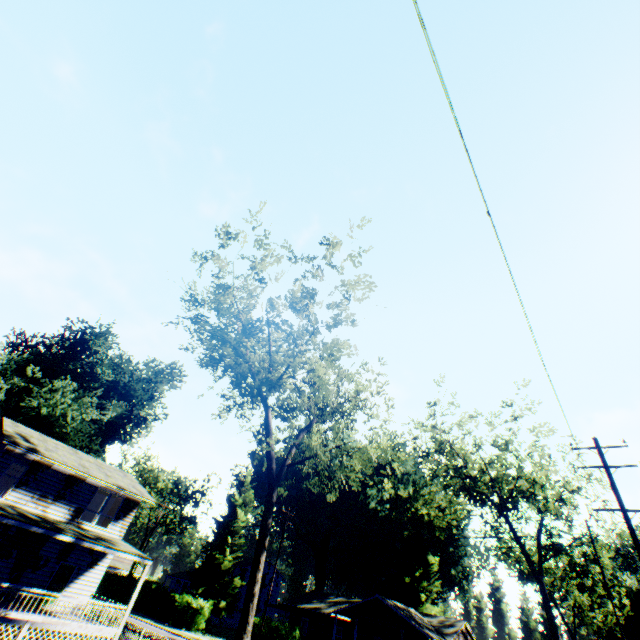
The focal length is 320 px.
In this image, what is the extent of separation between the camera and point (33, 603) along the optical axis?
64.5 ft

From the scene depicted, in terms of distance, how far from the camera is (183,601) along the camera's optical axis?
3797 centimetres

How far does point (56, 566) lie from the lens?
2092cm

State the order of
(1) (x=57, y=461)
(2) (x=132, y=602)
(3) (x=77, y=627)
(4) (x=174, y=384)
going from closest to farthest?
(3) (x=77, y=627)
(2) (x=132, y=602)
(1) (x=57, y=461)
(4) (x=174, y=384)

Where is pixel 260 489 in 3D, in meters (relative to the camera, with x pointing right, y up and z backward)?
(-12.46, -35.49, -67.00)

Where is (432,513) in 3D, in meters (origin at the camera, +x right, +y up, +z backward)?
(19.86, -34.16, -56.50)

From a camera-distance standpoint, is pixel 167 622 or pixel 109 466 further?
pixel 167 622

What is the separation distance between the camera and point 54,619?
16.7 metres

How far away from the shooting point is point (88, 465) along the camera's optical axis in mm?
24719

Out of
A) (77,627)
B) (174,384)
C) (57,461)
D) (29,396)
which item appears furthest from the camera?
(174,384)

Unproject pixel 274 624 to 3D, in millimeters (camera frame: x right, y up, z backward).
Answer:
(-4399, -29439, -30938)

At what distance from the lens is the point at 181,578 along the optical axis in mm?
58312

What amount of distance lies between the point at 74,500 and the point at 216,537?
29.8 metres

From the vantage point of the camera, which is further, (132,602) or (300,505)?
(300,505)

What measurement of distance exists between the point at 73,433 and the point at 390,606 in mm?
36631

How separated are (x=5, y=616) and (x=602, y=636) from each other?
202 feet

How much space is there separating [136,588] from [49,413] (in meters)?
24.1

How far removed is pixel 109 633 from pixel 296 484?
48829 millimetres

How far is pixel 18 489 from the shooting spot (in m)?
20.5

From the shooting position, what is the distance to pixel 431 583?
54312 millimetres

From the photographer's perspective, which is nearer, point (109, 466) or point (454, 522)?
point (109, 466)

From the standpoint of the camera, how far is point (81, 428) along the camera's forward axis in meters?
36.8

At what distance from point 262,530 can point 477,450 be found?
3059cm
